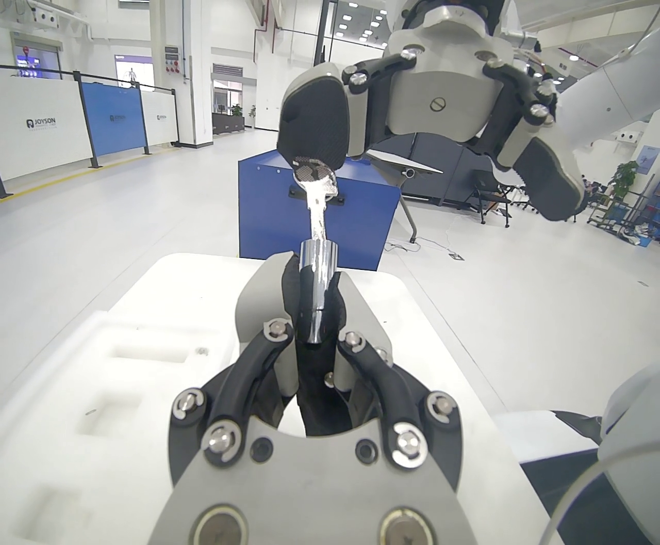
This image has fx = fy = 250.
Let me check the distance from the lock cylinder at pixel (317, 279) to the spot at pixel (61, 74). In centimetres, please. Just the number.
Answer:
468.0
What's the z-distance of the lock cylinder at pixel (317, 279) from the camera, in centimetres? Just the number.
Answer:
11.4
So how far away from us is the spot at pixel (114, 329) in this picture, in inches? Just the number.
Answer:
13.2
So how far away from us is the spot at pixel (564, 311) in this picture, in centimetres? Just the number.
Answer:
188.7
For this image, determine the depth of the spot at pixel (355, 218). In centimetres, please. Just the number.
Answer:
63.5
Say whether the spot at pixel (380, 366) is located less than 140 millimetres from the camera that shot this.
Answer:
Yes.
